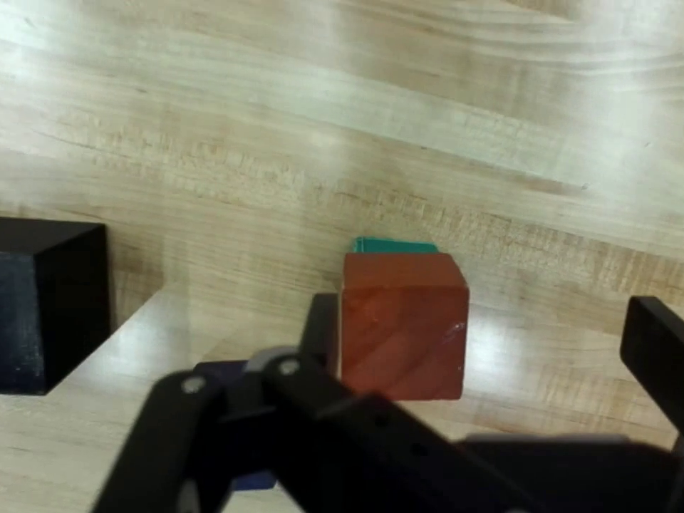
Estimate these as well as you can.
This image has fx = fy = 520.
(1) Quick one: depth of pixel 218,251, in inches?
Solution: 11.8
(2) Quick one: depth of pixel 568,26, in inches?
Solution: 10.2
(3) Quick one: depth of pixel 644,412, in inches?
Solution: 12.3
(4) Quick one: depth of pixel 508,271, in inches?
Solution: 11.5
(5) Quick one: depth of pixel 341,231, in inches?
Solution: 11.5
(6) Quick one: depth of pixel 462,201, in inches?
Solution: 11.2
